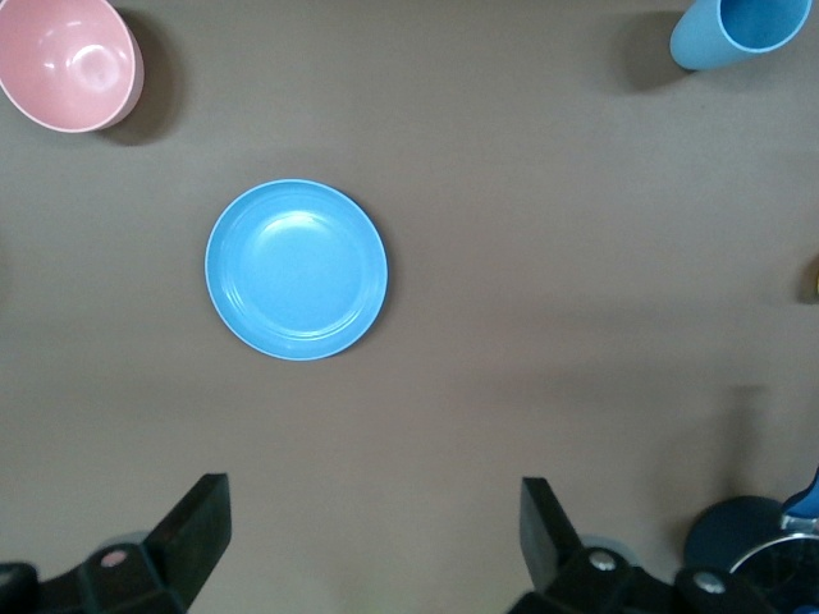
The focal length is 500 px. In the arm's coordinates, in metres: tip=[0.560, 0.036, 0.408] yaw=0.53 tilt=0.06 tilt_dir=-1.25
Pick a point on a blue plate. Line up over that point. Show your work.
Blue plate: at (296, 269)
Going straight down, the gripper lands at: (404, 298)
Gap right in the picture ≈ -0.120 m
Gap up in the picture ≈ 0.035 m
Picture right, in the arm's axes = (cos(yaw), sin(yaw)) = (cos(0.53), sin(0.53)) = (0.863, 0.506)
Picture up, in the arm's axes = (-sin(yaw), cos(yaw)) = (-0.506, 0.863)
Move = gap right * picture right + gap up * picture up = -0.120 * (0.863, 0.506) + 0.035 * (-0.506, 0.863) = (-0.121, -0.031) m
Target = tip + move = (0.560, 0.036) + (-0.121, -0.031) = (0.439, 0.005) m
Length of the move = sqrt((-0.121)^2 + (-0.031)^2) = 0.125 m
Lined up to begin with (within 0.02 m)? 0.125 >= 0.02, so no
